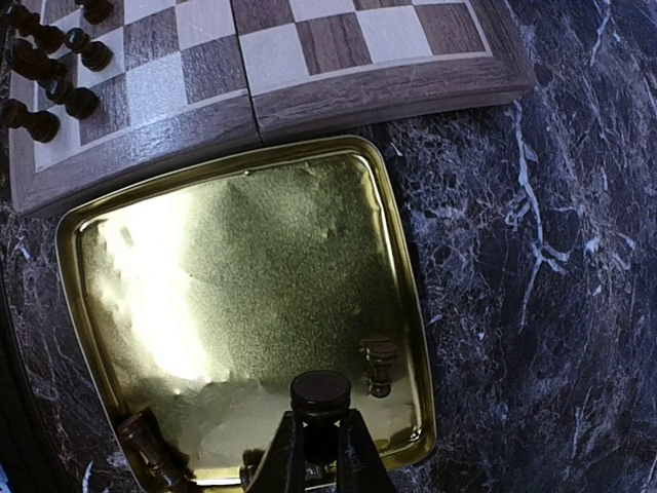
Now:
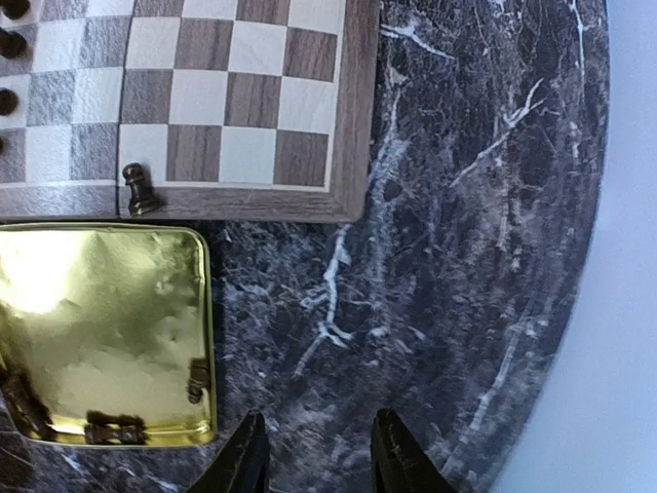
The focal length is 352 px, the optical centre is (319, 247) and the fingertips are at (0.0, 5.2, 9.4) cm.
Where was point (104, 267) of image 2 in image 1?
[246, 225]
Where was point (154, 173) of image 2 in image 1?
[293, 70]
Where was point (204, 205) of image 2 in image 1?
[366, 91]
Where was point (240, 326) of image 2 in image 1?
[444, 268]
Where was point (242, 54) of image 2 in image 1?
out of view
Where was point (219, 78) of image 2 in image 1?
out of view
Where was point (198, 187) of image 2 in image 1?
[352, 73]
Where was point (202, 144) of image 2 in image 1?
[340, 31]
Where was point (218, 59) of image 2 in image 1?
out of view
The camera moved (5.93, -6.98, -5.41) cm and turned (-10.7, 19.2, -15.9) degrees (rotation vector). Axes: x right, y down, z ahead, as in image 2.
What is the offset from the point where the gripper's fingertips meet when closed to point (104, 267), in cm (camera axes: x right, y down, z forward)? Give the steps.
Same point in image 1: (246, 225)
Lens distortion: large, but it has little effect on this depth
Without the rotation = (246, 225) rotated by (10.7, -19.2, 15.9) degrees = (125, 108)
Disparity in y = 108 − 267 = -159 px
Pixels from centre = 108 − 247 = -139 px
Depth = (focal length × move down − pixels from centre × move ahead) / disparity = (352 × (-6.98) − (-139) × (-5.41)) / (-159) = (-2456.96 − 751.99) / (-159) = -3208.95 / (-159) = 20.2 cm
Right of the camera ≈ -14.1 cm
Down from the camera ≈ 1.3 cm
Offset = (right, down, depth) − fingertips = (-14.1, 1.3, 20.2) − (0.0, 5.2, 9.4) = (-14.1, -3.9, 10.8) cm
Between the fingers? no
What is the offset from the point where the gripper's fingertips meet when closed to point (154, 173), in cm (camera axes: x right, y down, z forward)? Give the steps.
Same point in image 1: (293, 70)
Lens distortion: large, but it has little effect on this depth
Without the rotation = (293, 70) rotated by (10.7, -19.2, 15.9) degrees = (229, -56)
Disparity in y = -56 − 173 = -229 px
Pixels from centre = -56 − 247 = -303 px
Depth = (focal length × move down − pixels from centre × move ahead) / disparity = (352 × (-6.98) − (-303) × (-5.41)) / (-229) = (-2456.96 − 1639.23) / (-229) = -4096.19 / (-229) = 17.9 cm
Right of the camera ≈ -9.2 cm
Down from the camera ≈ -4.1 cm
Offset = (right, down, depth) − fingertips = (-9.2, -4.1, 17.9) − (0.0, 5.2, 9.4) = (-9.2, -9.3, 8.5) cm
Between the fingers? no
